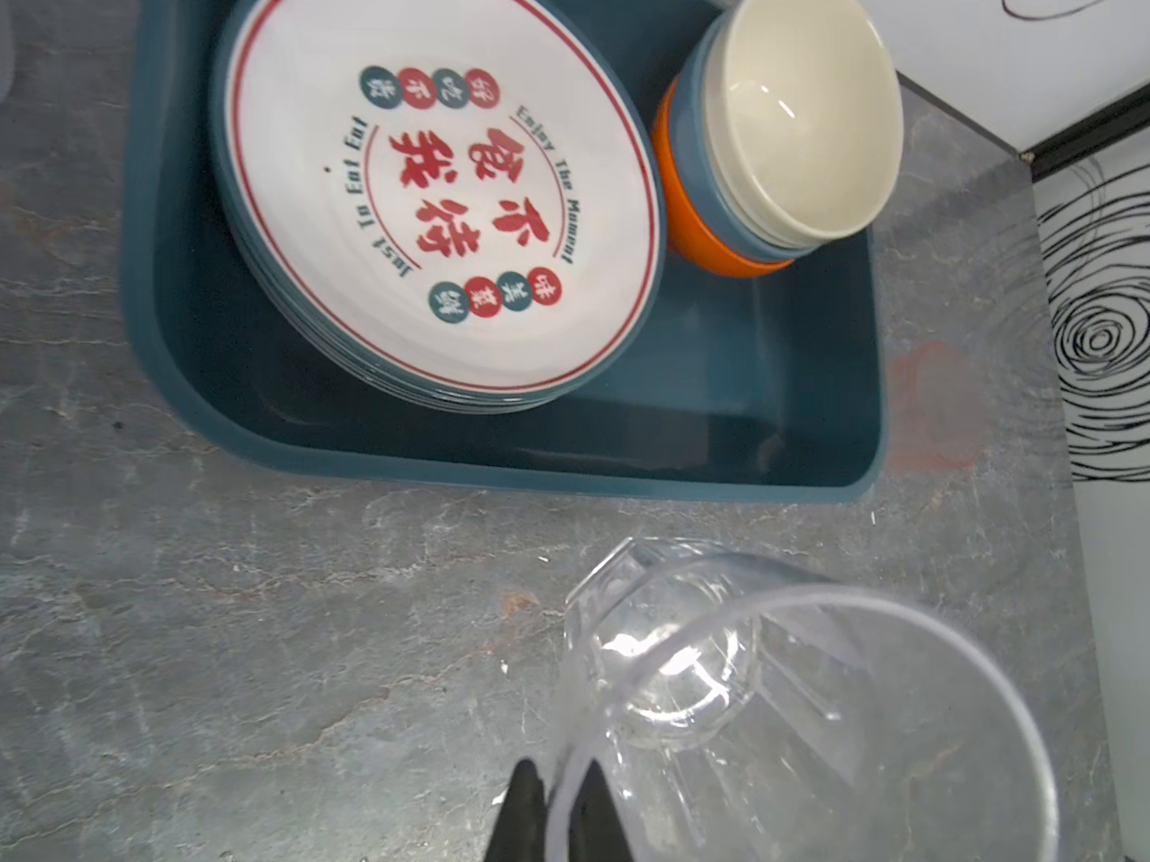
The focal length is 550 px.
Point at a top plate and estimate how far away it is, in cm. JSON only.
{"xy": [437, 170], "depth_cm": 25.0}
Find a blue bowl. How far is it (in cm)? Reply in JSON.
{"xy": [686, 116], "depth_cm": 26.3}
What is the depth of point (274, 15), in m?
0.214
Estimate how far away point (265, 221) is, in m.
0.201
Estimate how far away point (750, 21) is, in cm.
25.2
